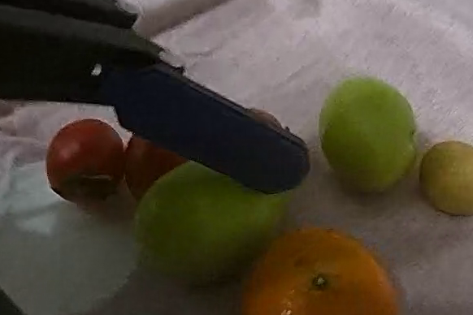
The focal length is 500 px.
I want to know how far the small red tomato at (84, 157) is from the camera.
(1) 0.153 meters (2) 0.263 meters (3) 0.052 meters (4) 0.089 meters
(1) 0.153 meters
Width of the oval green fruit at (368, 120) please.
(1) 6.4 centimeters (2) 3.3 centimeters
(2) 3.3 centimeters
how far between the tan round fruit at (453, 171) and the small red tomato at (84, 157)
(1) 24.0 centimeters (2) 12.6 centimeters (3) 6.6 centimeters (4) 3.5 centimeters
(2) 12.6 centimeters
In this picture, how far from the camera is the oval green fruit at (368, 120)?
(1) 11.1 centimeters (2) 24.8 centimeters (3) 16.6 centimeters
(3) 16.6 centimeters
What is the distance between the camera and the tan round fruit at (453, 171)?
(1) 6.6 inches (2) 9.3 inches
(1) 6.6 inches
